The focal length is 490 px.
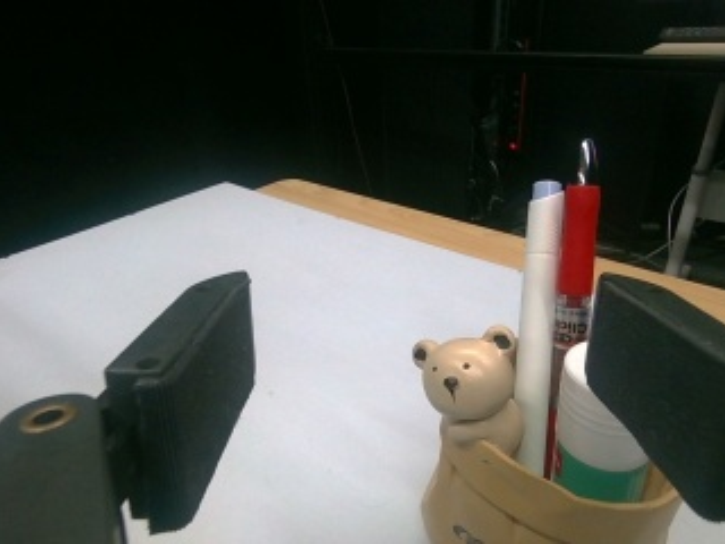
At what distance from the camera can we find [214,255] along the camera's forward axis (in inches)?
17.74

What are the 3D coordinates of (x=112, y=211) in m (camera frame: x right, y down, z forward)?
(-0.583, -0.140, 1.149)

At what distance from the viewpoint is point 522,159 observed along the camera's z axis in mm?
2093

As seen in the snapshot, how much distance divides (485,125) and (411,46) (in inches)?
24.35

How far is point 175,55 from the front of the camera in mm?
1171

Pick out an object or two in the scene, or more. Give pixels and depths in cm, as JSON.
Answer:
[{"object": "white-capped tube", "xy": [596, 436], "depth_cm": 13.0}, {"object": "white pen", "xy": [540, 295], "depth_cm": 18.2}, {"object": "red pen", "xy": [578, 261], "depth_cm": 17.4}]

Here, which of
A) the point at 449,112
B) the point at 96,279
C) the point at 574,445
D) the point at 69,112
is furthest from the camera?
the point at 449,112

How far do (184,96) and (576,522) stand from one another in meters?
1.28

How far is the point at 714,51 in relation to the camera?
103.8cm

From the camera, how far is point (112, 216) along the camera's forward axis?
115.1 centimetres

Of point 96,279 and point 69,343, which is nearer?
point 69,343

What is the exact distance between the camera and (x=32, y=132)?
0.99m

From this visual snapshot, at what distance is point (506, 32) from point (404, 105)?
76.1cm

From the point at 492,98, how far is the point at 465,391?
2071 mm

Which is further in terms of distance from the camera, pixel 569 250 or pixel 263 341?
pixel 263 341

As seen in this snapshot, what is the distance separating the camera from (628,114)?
1579 millimetres

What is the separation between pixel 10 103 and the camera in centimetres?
95.0

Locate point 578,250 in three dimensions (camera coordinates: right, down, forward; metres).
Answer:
(0.077, -0.008, 0.173)
